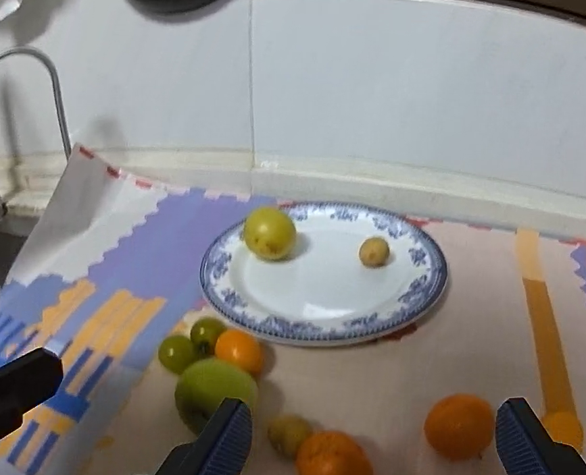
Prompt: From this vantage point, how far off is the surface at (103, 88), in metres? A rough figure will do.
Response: Approx. 0.52 metres

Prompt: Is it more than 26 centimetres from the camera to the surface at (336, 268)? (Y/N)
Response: Y

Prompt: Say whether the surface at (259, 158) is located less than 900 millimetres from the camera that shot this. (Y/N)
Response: Y

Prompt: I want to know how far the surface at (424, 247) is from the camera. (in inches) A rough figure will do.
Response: Approx. 15 inches

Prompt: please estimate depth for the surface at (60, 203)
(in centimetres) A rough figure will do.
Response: Approx. 46 centimetres

